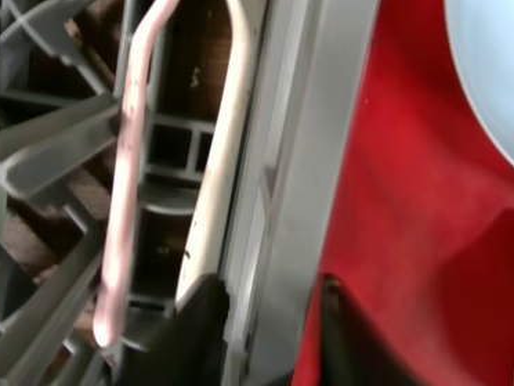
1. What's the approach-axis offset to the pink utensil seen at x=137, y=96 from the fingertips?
The pink utensil seen at x=137, y=96: 56 mm.
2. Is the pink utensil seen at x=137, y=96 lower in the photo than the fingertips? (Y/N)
N.
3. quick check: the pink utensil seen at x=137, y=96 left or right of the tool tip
For the pink utensil seen at x=137, y=96, it's left.
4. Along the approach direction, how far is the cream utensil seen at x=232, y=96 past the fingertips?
That'd be 59 mm.
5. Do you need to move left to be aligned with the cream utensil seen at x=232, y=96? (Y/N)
Y
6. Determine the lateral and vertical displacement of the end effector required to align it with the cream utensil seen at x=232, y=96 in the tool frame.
Move the gripper 12 mm to the left and 23 mm up.
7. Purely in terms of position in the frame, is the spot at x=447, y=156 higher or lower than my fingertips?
The spot at x=447, y=156 is higher in the frame.
